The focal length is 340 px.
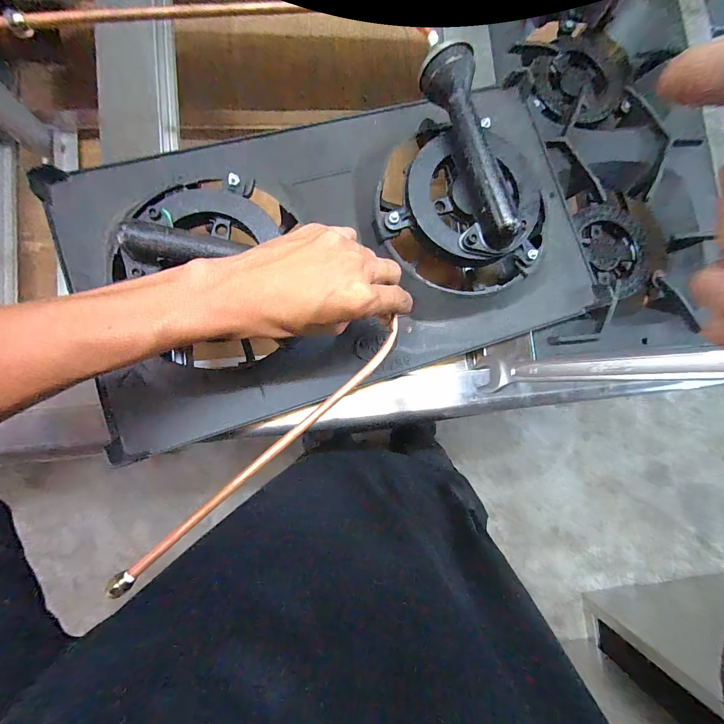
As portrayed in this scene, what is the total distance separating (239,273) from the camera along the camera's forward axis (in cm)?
22.3

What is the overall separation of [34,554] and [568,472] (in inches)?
63.04

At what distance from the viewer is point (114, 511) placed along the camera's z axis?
418 millimetres

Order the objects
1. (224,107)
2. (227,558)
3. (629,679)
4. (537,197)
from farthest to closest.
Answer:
(629,679)
(224,107)
(537,197)
(227,558)

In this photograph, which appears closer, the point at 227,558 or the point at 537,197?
the point at 227,558

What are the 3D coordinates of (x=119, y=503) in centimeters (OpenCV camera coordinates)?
(-30.0, 17.5, 42.3)

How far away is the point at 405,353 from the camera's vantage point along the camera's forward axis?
14.33 inches

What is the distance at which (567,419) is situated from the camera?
4.543 ft

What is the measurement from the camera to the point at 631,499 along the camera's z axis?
1363 millimetres

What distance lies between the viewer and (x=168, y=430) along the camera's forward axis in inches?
12.91

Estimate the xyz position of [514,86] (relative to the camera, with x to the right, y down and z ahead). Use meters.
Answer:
(0.181, -0.327, 0.405)

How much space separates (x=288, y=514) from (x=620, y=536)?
5.396 ft

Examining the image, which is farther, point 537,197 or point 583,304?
point 583,304

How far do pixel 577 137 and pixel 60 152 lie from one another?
830 mm

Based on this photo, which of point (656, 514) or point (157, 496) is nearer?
point (157, 496)

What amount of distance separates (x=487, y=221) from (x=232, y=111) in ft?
1.18

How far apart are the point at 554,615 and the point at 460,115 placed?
1.72 meters

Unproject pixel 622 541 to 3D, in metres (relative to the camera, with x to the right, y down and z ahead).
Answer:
(1.048, 0.724, 1.373)

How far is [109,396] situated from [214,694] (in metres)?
0.25

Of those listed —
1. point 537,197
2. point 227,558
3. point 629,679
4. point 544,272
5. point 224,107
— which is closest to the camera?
point 227,558

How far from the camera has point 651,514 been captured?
1.35m

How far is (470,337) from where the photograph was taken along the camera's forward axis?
377 mm

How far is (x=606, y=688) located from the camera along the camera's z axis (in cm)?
126.4
